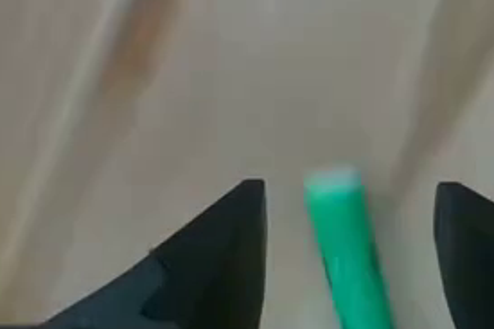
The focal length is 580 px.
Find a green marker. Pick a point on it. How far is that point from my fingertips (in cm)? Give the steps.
Where the fingertips would meet: pixel (361, 213), depth ~ 11.0 cm
Green marker: pixel (336, 204), depth ~ 18.2 cm
Forward = object depth - fingertip depth = 18.2 - 11.0 = 7.2 cm
Right of the fingertips ~ -0.1 cm
Down from the fingertips ~ 1.0 cm
Distance = sqrt(forward**2 + right**2 + down**2) = sqrt(7.2**2 + (-0.1)**2 + 1.0**2) = 7.3 cm
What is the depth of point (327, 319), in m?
0.198
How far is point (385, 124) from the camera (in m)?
0.196
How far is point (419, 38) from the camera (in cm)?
19.5
